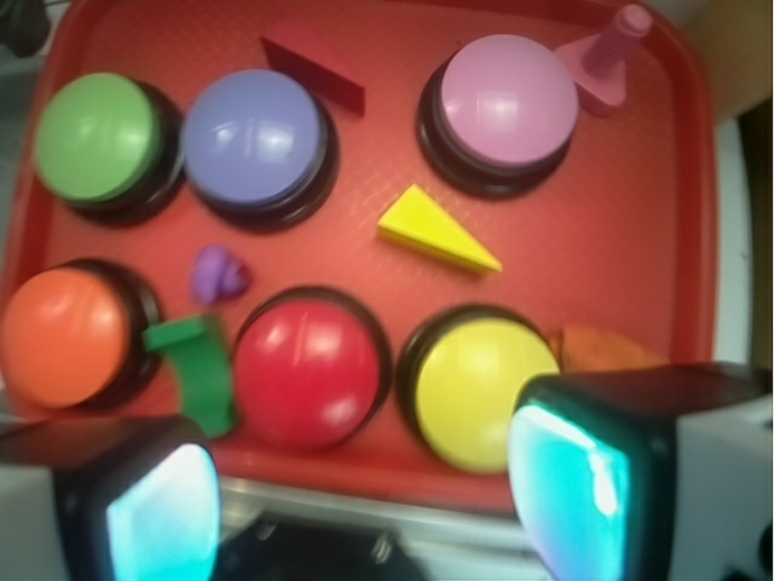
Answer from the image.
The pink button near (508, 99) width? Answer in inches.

2.8

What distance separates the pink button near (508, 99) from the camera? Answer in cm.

19.6

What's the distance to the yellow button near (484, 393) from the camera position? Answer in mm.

183

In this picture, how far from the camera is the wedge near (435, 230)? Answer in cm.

19.8

